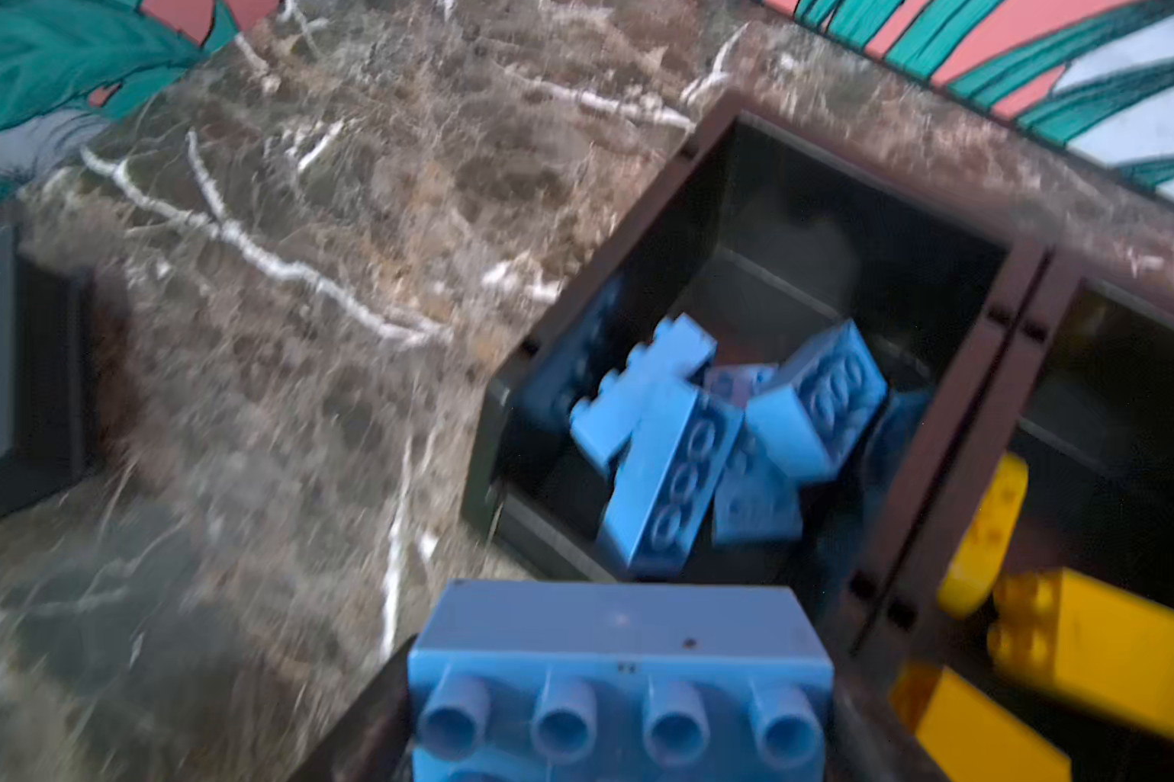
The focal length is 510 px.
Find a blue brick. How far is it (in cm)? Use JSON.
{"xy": [610, 697], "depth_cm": 7.5}
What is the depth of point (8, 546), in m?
0.235
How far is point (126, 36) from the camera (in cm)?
35.4
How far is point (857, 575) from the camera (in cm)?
13.2
